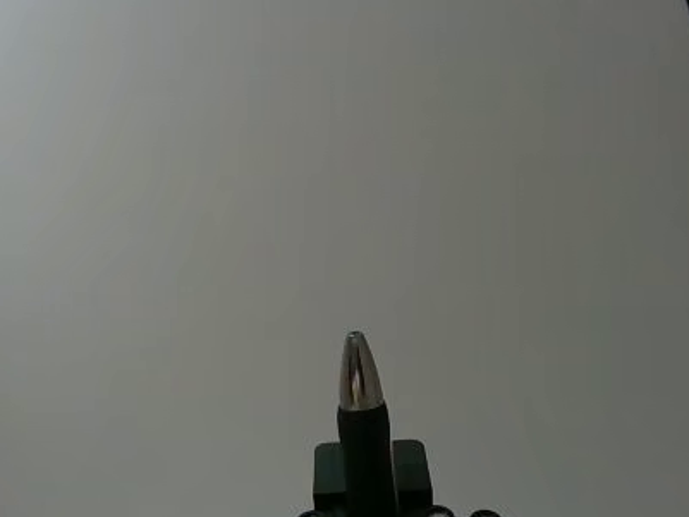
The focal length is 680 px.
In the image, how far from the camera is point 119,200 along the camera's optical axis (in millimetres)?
469

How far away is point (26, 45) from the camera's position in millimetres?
454

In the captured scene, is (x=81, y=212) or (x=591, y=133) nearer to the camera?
(x=591, y=133)

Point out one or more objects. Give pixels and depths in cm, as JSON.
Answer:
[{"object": "pen", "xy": [370, 486], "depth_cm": 14.3}]

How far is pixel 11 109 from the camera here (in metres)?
0.482

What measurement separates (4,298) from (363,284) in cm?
33.8

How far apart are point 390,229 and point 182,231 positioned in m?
0.151

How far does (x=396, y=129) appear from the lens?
1.199 feet

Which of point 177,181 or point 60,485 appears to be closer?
point 177,181

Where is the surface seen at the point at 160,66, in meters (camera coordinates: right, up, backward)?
(-0.113, 0.118, -0.416)

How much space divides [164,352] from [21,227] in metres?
0.149

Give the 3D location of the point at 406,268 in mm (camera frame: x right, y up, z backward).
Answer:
(36, -6, -394)

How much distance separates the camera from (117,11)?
41.4cm

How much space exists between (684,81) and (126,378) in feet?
1.453

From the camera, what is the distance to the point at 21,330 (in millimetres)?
578

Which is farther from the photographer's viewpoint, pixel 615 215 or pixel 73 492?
pixel 73 492

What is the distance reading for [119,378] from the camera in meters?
0.546

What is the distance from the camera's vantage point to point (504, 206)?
356 mm
